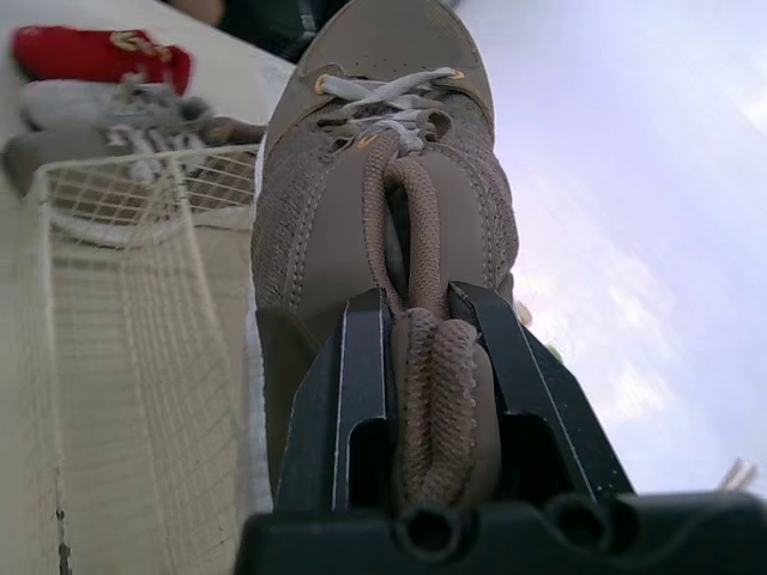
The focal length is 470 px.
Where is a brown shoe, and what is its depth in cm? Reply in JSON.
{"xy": [387, 194], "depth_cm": 10.3}
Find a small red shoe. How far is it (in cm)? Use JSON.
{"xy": [36, 42], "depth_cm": 41.9}
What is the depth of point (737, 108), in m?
0.714
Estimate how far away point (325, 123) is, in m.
0.151
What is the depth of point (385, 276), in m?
0.096
